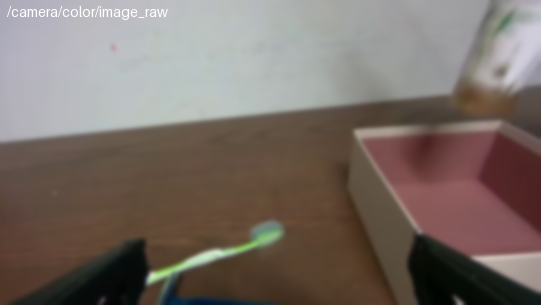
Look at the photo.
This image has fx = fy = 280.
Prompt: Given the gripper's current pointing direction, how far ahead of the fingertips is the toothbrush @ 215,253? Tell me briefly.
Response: 14.6 cm from the fingertips.

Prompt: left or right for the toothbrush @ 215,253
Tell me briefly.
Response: Confirmed: left.

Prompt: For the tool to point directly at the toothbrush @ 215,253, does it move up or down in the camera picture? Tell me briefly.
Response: Down, toward the toothbrush @ 215,253.

